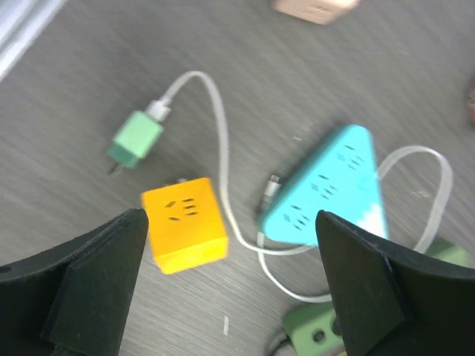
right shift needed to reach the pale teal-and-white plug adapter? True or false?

false

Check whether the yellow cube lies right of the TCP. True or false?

false

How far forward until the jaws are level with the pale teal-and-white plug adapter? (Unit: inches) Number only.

3.7

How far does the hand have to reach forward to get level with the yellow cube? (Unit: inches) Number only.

1.3

